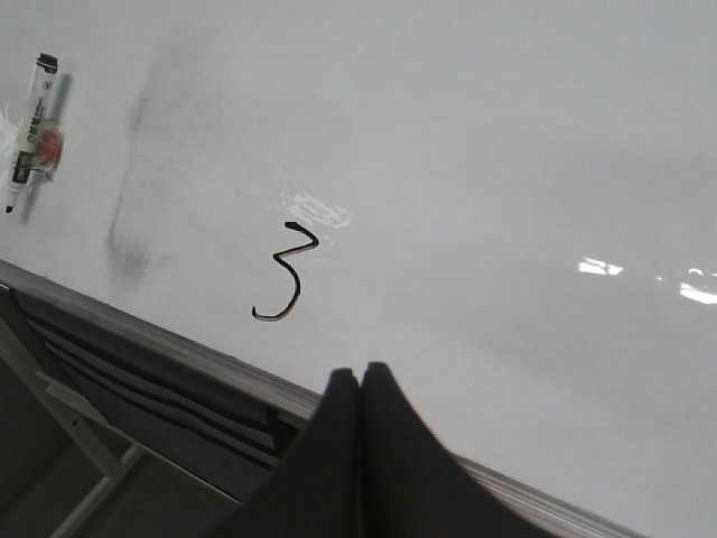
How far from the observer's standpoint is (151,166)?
413 millimetres

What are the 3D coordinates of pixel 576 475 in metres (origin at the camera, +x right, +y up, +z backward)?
(0.110, -0.112, -0.284)

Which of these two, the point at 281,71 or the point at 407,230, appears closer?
the point at 407,230

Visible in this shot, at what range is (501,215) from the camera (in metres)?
0.293

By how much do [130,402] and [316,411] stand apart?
2.105ft

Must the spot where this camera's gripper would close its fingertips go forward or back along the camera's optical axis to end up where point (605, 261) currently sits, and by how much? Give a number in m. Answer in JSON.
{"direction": "forward", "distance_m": 0.154}

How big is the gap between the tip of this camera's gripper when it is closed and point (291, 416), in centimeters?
25.7

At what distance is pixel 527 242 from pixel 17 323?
0.731 meters

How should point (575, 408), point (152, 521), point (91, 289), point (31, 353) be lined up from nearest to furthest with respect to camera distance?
point (575, 408), point (91, 289), point (31, 353), point (152, 521)

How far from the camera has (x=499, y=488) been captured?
11.82 inches

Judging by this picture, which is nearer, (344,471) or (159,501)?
(344,471)

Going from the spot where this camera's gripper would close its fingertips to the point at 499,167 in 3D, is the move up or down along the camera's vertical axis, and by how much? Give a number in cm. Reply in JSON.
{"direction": "up", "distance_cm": 8.0}

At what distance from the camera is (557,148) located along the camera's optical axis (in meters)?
0.277

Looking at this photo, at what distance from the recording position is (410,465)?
0.251ft

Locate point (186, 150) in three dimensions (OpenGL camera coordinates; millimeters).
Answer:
(-127, 77, -397)

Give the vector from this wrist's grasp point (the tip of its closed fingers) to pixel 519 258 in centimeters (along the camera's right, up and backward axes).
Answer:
(8.2, 3.1, -17.3)

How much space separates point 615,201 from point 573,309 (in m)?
0.057

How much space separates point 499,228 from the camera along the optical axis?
0.965 ft

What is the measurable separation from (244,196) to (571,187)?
0.210 m

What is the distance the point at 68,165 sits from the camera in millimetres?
456

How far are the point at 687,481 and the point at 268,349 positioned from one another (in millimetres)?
247

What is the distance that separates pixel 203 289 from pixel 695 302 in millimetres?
302

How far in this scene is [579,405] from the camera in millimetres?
281

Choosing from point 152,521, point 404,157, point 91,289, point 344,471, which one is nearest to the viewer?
point 344,471

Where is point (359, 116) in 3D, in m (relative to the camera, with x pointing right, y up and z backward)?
(-0.002, 0.085, -0.330)

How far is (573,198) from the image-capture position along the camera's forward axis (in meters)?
0.276

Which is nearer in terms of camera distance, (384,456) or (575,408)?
(384,456)
